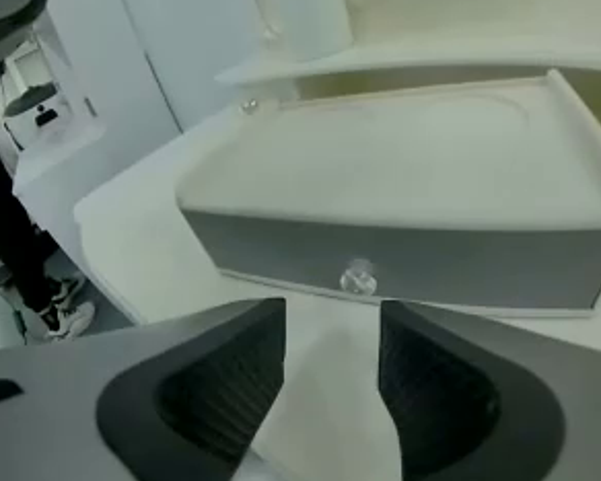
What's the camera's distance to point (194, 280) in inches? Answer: roughly 9.8 inches
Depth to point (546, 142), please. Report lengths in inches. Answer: roughly 4.7 inches
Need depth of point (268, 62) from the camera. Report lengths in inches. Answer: roughly 15.8 inches
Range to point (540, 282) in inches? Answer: roughly 4.6 inches
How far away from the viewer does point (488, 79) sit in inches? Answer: roughly 7.9 inches
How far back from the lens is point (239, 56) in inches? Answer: roughly 23.3 inches
